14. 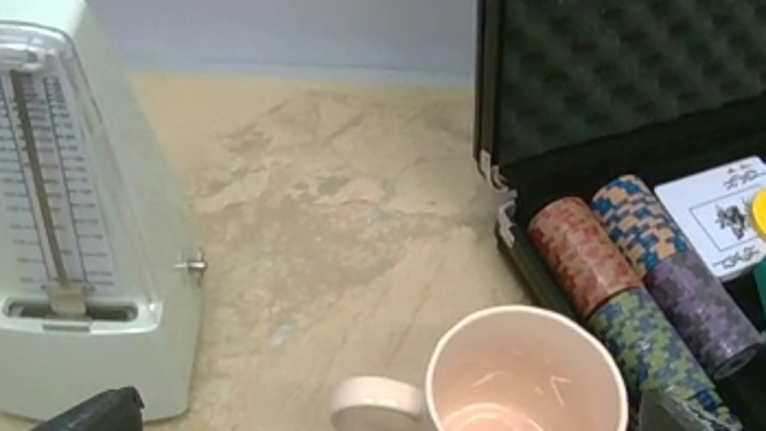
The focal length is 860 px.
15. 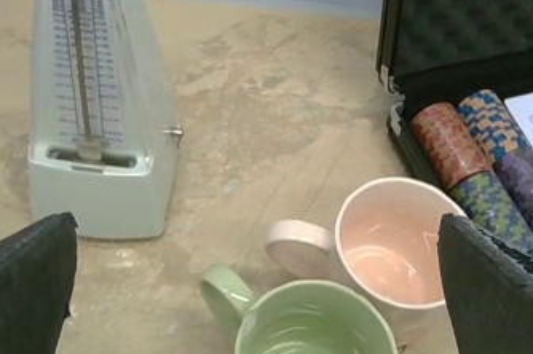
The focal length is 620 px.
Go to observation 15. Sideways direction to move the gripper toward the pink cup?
right
